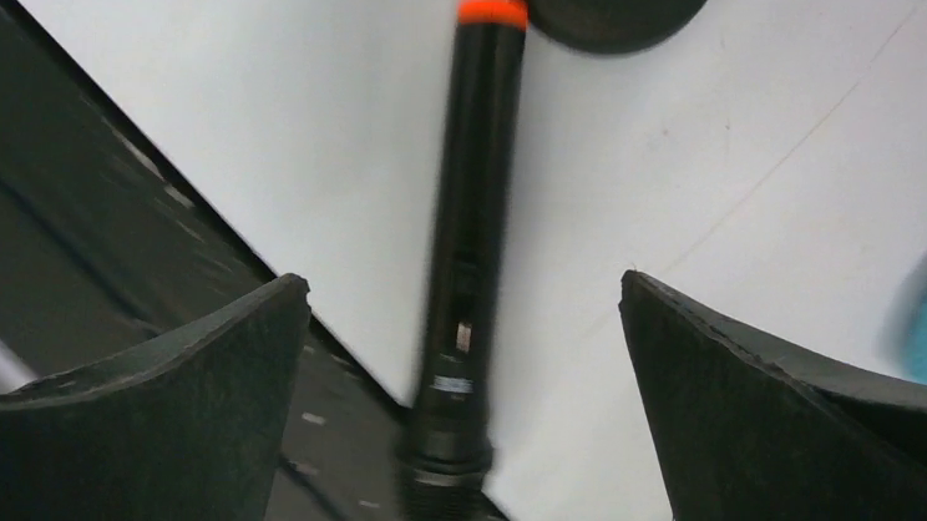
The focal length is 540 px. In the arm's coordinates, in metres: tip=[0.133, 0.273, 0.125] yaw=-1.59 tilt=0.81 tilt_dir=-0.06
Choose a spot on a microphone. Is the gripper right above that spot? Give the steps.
Microphone: pixel (444, 451)
Where the gripper would land: (456, 246)
Offset right in the picture ≈ -0.005 m
Offset up in the picture ≈ -0.095 m
Picture right, in the arm's axes = (cos(yaw), sin(yaw)) = (cos(-1.59), sin(-1.59)) = (-0.019, -1.000)
Picture up, in the arm's axes = (-sin(yaw), cos(yaw)) = (1.000, -0.019)
Move = offset right × picture right + offset up × picture up = -0.005 × (-0.019, -1.000) + (-0.095) × (1.000, -0.019) = (-0.095, 0.007) m
Goal = tip + move = (0.133, 0.273) + (-0.095, 0.007) = (0.038, 0.280) m
Distance to move = √((-0.095)² + 0.007²) = 0.095 m
Lined up (within 0.02 m)? 0.095 ≥ 0.02, so no
